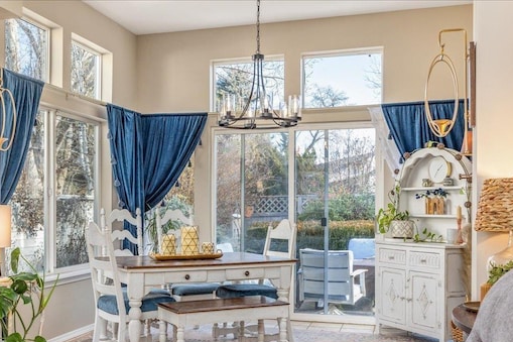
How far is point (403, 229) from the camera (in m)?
5.461
